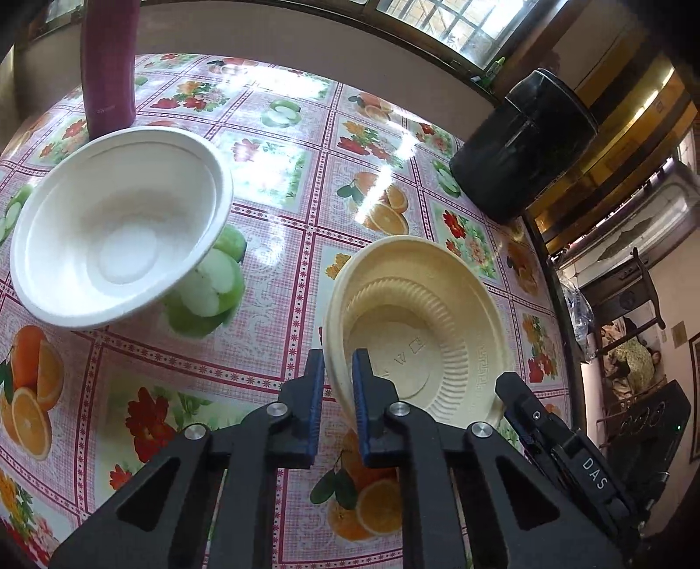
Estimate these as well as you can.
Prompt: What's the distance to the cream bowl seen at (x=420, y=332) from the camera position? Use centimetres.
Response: 18.1 cm

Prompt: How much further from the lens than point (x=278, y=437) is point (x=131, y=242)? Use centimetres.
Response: 7.6 cm

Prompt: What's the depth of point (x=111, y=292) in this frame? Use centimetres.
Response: 12.8 cm

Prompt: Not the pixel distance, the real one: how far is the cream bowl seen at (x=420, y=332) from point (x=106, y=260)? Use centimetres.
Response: 22.8 cm

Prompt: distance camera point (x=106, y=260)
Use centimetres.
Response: 13.4 cm

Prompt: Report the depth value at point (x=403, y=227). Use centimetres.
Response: 25.5 cm

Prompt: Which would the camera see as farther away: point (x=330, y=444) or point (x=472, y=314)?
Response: point (x=472, y=314)

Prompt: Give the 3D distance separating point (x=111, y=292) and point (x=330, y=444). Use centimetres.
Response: 16.8 cm

